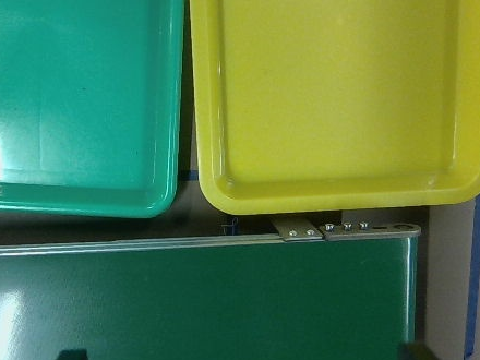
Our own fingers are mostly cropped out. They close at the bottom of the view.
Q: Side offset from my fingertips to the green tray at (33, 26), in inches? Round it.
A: 6 to the left
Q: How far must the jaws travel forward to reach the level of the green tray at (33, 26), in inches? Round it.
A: 12
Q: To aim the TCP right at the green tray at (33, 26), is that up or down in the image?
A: up
